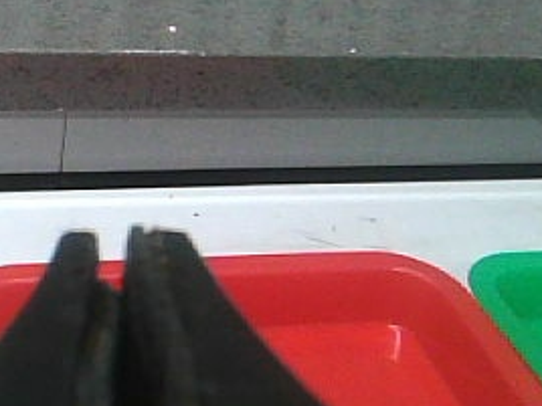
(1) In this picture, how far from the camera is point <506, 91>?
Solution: 65.4 centimetres.
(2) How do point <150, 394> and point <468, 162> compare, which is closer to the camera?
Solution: Point <150, 394>.
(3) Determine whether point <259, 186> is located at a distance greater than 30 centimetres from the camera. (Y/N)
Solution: Y.
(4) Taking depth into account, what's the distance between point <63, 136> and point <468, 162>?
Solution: 28.0 centimetres.
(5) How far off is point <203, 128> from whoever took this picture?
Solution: 61.1 centimetres.
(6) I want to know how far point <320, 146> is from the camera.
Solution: 65.0 centimetres.
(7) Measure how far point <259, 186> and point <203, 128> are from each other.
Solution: 5.7 centimetres.
